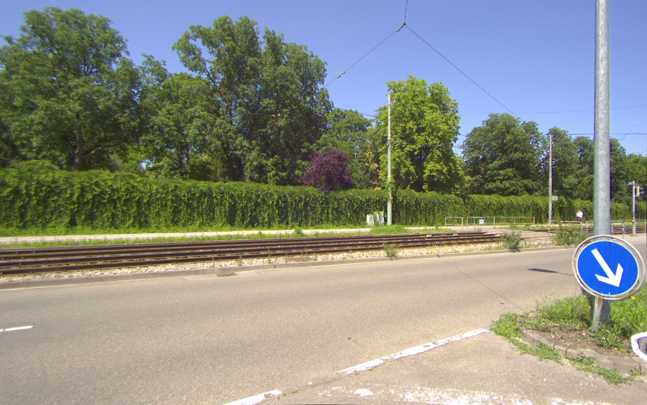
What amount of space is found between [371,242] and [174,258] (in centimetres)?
849

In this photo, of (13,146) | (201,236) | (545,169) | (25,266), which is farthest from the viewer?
(545,169)

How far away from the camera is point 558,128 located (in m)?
40.8

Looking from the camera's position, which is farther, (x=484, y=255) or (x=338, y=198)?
(x=338, y=198)

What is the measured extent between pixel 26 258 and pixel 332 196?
17789 millimetres

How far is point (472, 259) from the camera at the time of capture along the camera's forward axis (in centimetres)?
1029

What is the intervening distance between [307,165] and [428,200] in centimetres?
1234

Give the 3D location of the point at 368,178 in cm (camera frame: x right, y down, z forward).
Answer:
(570, -345, 4479)

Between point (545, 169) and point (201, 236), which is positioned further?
point (545, 169)

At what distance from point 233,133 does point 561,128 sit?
39.1m

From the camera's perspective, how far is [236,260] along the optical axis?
8.65m

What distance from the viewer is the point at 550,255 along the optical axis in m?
11.0

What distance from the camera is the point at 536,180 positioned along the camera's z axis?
45.1 meters

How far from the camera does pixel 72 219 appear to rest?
16.7 meters

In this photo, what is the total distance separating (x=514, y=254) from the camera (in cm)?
1128

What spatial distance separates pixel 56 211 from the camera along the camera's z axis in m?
16.3

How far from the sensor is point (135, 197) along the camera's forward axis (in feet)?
59.2

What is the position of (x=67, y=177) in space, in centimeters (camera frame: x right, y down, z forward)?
(-1290, -130, 1656)

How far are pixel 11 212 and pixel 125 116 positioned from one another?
9617 millimetres

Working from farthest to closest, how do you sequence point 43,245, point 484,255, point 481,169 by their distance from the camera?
point 481,169, point 43,245, point 484,255

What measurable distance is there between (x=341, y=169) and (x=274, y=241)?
511 inches

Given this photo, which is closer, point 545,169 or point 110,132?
point 110,132

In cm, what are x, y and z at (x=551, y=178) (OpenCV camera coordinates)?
(2905, -328, 4280)
